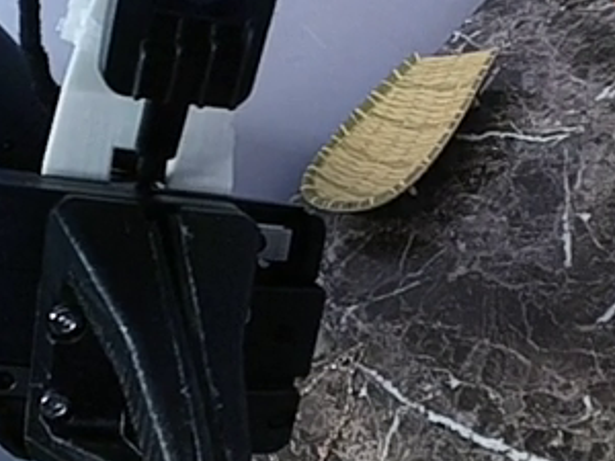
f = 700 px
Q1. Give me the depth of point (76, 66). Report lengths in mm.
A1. 165 mm

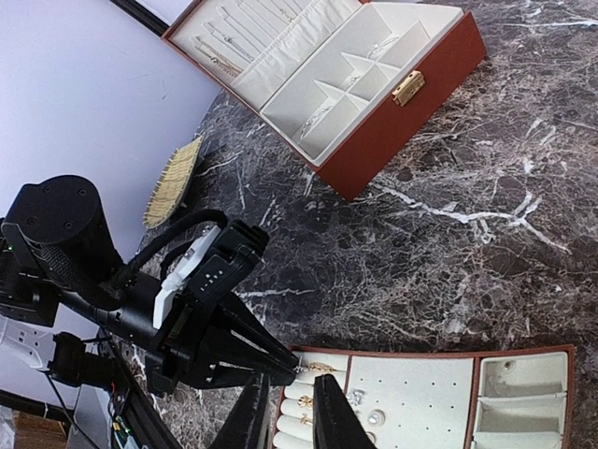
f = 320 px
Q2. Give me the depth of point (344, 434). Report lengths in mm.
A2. 60 mm

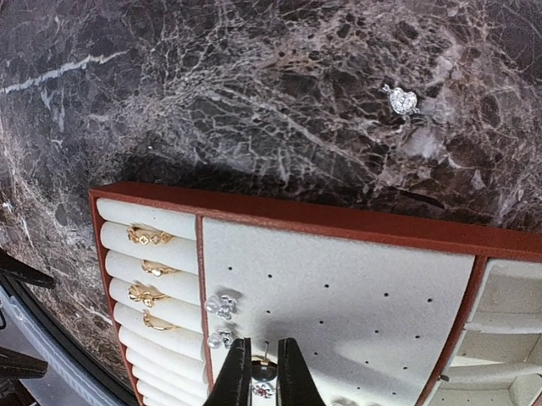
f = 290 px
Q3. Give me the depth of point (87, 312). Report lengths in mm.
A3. 185 mm

